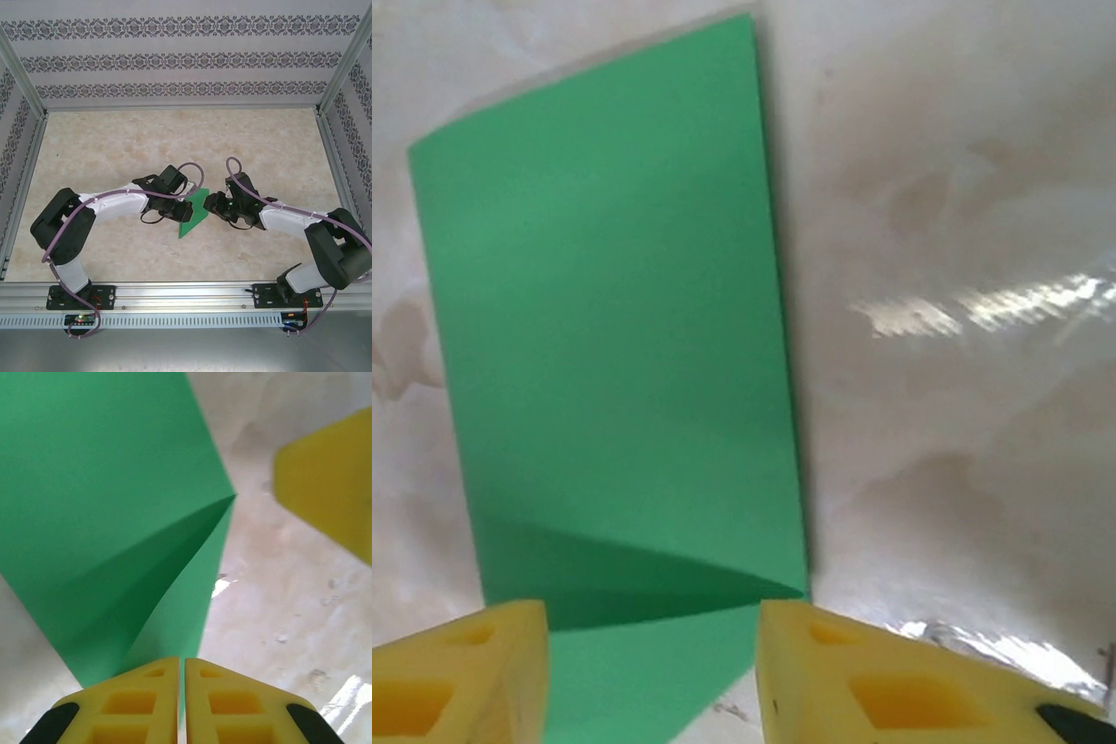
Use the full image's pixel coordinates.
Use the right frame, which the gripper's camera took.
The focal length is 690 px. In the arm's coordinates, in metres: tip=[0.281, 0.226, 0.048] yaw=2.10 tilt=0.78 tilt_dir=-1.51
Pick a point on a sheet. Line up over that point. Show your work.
Sheet: at (613, 329)
Spot straight below the gripper: (789, 553)
Error right in the image: about -0.041 m
Error up in the image: about 0.038 m
Image right, in the arm's axes = (cos(yaw), sin(yaw)) = (cos(2.10), sin(2.10)) = (-0.505, 0.863)
Image up, in the arm's axes = (-sin(yaw), cos(yaw)) = (-0.863, -0.505)
Move = error right * image right + error up * image up = -0.041 * (-0.505, 0.863) + 0.038 * (-0.863, -0.505) = (-0.012, -0.055) m
New position = tip + move = (0.281, 0.226) + (-0.012, -0.055) = (0.269, 0.171) m
Distance to move = sqrt((-0.012)^2 + (-0.055)^2) = 0.056 m
Lined up to begin with (within 0.02 m)? 0.056 >= 0.02, so no
